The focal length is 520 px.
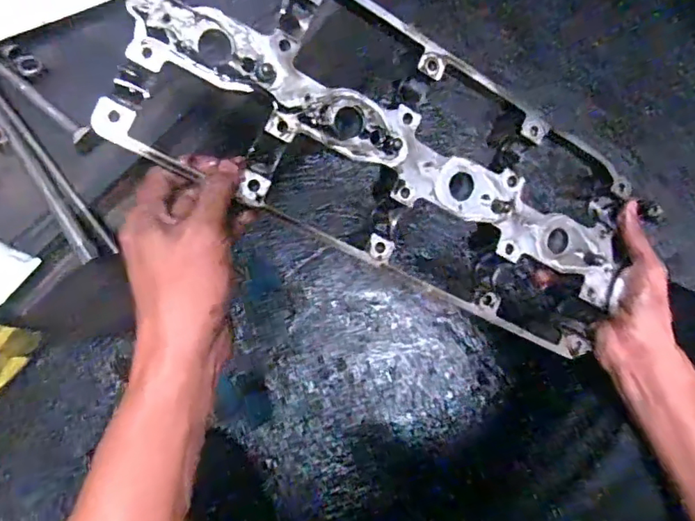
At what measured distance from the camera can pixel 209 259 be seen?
0.960 ft

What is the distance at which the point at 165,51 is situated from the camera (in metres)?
0.32

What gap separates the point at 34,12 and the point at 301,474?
2.061 ft

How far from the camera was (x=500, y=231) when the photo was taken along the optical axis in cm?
42.4

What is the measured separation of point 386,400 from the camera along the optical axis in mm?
760

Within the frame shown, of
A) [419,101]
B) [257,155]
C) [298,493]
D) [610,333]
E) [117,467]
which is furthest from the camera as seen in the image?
[298,493]

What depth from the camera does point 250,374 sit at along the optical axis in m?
0.74

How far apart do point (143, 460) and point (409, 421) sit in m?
0.54

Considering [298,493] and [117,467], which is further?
[298,493]

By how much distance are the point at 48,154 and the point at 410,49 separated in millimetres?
344

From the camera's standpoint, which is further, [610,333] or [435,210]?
[610,333]

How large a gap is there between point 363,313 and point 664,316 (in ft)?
1.35

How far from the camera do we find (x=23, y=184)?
463 mm

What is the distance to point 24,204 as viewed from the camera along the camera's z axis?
0.46 meters

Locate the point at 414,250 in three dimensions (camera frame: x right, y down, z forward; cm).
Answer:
(5.2, -1.0, 41.1)

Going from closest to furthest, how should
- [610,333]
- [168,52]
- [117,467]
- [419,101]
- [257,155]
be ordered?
[117,467], [168,52], [257,155], [419,101], [610,333]

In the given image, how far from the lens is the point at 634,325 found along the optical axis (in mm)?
450

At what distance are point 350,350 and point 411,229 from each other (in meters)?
0.40

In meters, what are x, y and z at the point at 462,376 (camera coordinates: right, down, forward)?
(0.160, 0.159, 0.765)

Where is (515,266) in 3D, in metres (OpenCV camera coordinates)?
(0.154, 0.004, 0.491)

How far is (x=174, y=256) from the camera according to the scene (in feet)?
0.94

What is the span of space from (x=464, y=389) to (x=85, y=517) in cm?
58.7

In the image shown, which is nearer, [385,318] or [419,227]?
[419,227]
